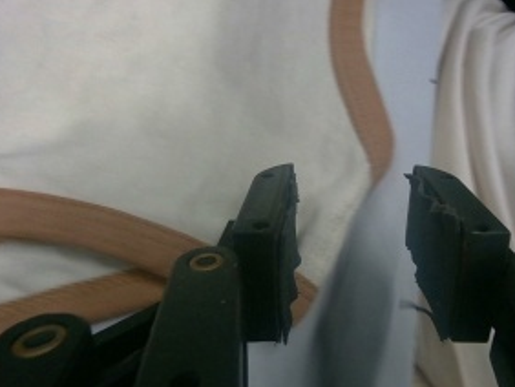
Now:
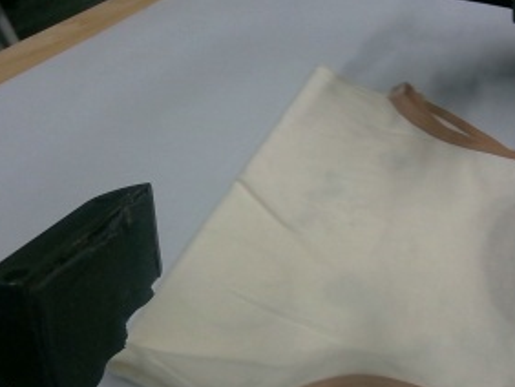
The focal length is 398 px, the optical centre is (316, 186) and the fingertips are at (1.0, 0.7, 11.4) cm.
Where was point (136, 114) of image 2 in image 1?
out of view
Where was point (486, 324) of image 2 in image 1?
[198, 95]
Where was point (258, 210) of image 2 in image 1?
out of view
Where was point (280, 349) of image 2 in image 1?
out of view
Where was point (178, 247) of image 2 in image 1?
out of view
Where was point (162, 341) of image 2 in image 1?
out of view
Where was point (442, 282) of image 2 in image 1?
[141, 43]
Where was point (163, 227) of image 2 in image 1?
out of view
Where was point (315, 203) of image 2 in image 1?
out of view
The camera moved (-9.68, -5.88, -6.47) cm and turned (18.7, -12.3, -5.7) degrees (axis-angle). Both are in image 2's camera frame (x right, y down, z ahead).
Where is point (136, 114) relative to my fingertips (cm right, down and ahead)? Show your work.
Match in image 1: out of view, so can't triangulate
Estimated depth ≈ 32.2 cm
Right of the camera ≈ -14.7 cm
Down from the camera ≈ -5.9 cm
Offset = (right, down, depth) - fingertips = (-14.7, -5.9, 32.2) - (1.0, 0.7, 11.4) = (-15.7, -6.6, 20.8) cm
Between the fingers? no
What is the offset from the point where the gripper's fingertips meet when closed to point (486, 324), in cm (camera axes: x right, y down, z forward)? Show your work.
Match in image 1: (198, 95)
Lens distortion: small
With the camera's turn undone = (198, 95) rotated by (-18.7, 12.3, 5.7) degrees = (291, 221)
Disparity in x = 291 - 486 = -195 px
Pixels from centre = 291 - 316 = -25 px
Depth = (focal length · move right - pixels from centre · move ahead) / disparity = (398 · (-9.68) - (-25) · (-6.47)) / (-195) = (-3852.64 - 161.75) / (-195) = -4014.39 / (-195) = 20.6 cm
Right of the camera = (x - centre x) · depth / focal length = (486 - 316) · 20.6 / 398 = 8.8 cm
Down from the camera = (y - centre y) · depth / focal length = (324 - 186) · 20.6 / 398 = 7.1 cm
Offset = (right, down, depth) - fingertips = (8.8, 7.1, 20.6) - (1.0, 0.7, 11.4) = (7.8, 6.4, 9.2) cm
Between the fingers? no
